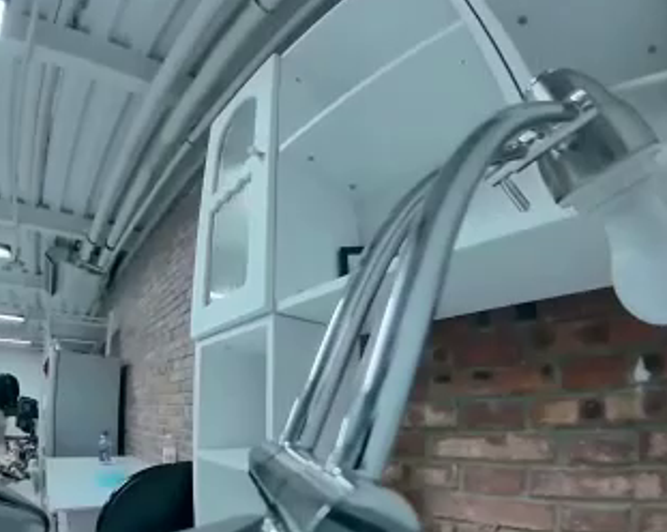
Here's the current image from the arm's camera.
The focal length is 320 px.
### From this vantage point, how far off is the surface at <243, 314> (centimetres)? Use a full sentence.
Along the camera's viewing axis, the surface at <243, 314> is 53.5 centimetres out.

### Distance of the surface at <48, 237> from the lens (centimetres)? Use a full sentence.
From the lens, the surface at <48, 237> is about 279.3 centimetres away.

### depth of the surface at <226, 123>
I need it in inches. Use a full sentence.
The surface at <226, 123> is at a depth of 33.4 inches.

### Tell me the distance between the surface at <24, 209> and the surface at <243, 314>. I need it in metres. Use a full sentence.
The distance separating the surface at <24, 209> and the surface at <243, 314> is roughly 3.254 metres.

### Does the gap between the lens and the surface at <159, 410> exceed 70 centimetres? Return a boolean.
true

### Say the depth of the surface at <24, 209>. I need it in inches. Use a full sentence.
Seen from the camera, the surface at <24, 209> lies at a depth of 91.2 inches.

